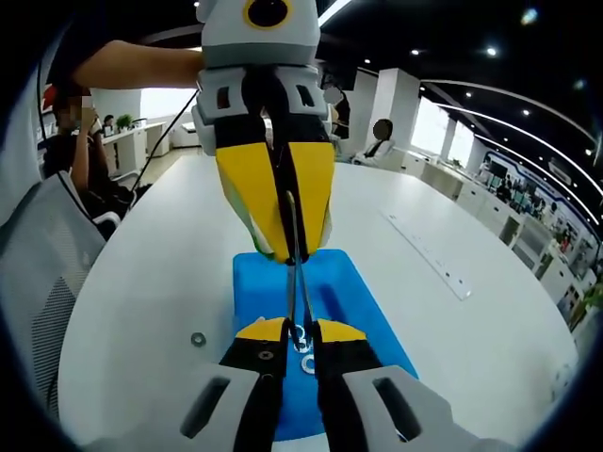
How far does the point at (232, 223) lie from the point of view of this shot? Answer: around 0.33 meters
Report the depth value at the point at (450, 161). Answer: around 4.23 meters
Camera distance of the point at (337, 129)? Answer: around 2.25 meters
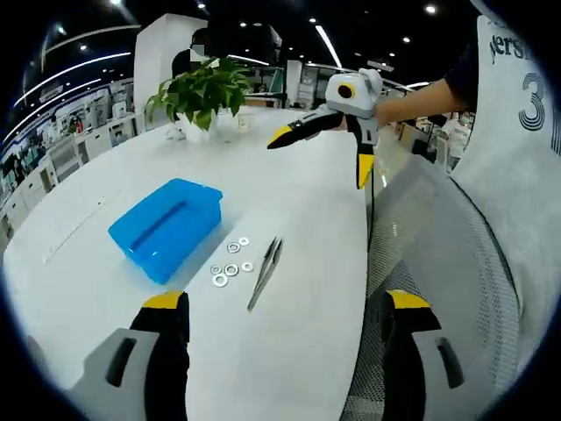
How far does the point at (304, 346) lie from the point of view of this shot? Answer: around 0.16 meters
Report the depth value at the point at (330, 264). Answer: around 0.26 meters
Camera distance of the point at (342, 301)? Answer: around 0.21 meters
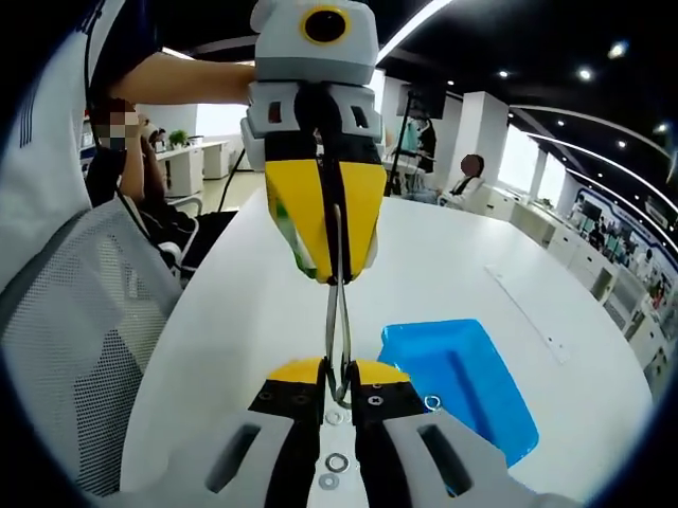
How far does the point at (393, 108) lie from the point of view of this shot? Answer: around 3.47 meters
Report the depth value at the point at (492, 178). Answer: around 3.46 meters
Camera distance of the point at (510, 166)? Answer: around 3.49 meters
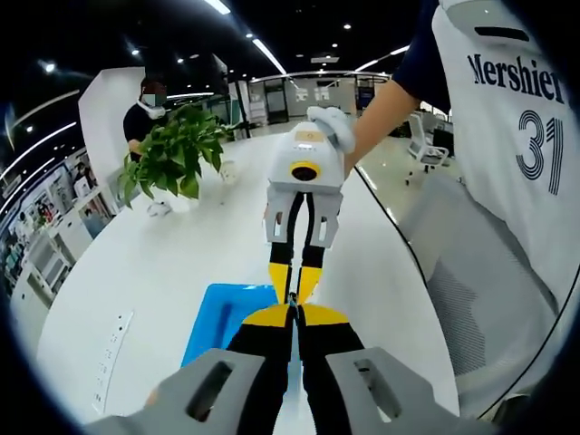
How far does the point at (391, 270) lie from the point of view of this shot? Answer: around 0.31 meters
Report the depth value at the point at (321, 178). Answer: around 0.18 meters
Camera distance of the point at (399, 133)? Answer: around 3.90 meters
